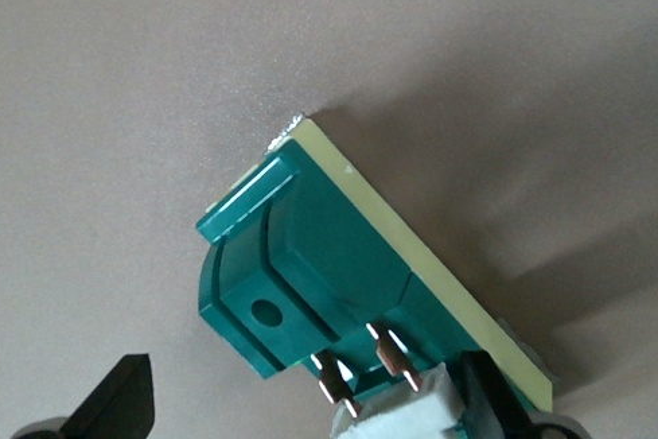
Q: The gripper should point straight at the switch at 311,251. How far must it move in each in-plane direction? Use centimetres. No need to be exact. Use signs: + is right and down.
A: (0, -4)
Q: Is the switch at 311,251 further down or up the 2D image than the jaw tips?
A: up
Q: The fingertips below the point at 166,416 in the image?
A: no
